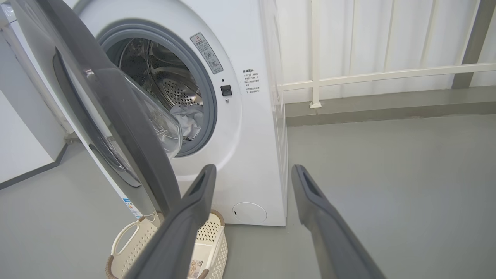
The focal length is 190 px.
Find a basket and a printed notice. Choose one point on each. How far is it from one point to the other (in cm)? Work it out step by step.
Basket: at (207, 266), depth ≈ 38.5 cm
Printed notice: at (252, 78), depth ≈ 35.6 cm
Offset across the image ≈ 38.8 cm
Depth offset = 38.5 - 35.6 = 2.9 cm
Straight-line distance = √(offset across the image² + depth offset²) = √(38.8² + 2.9²) = 38.9 cm
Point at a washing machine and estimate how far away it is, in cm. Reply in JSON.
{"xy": [190, 50], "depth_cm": 37.2}
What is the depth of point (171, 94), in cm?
76.2
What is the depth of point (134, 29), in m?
0.363
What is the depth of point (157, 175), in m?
0.216
